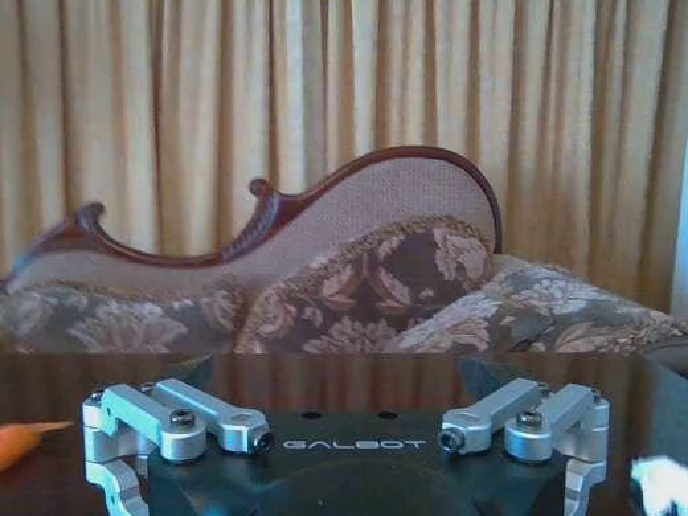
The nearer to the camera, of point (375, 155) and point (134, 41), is point (375, 155).
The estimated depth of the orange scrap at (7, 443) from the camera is 1.1 ft.
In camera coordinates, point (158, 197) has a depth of 7.1 ft.
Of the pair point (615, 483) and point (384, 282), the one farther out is point (384, 282).
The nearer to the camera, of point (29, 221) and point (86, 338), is point (86, 338).
